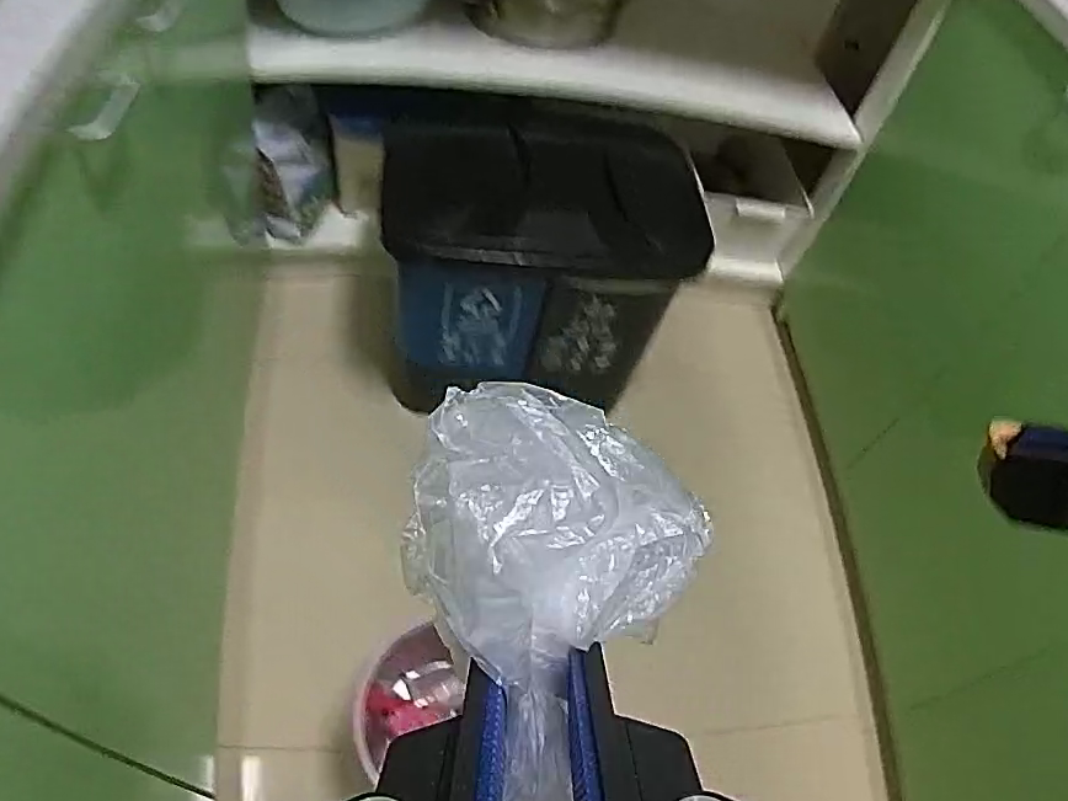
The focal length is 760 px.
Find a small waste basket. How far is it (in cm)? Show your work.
Pixel: (543, 241)
Edge pixels: (396, 261), (708, 259)
Apparent size = sqrt((708 - 396)**2 + (261 - 259)**2) = 312 px
Actual size ~ 37.3 cm
Distance from the camera = focal length * actual size / apparent size = 760 * 37.3 / 312 = 90.9 cm
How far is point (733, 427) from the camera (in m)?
1.242
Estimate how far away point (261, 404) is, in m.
1.109
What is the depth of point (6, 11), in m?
0.311
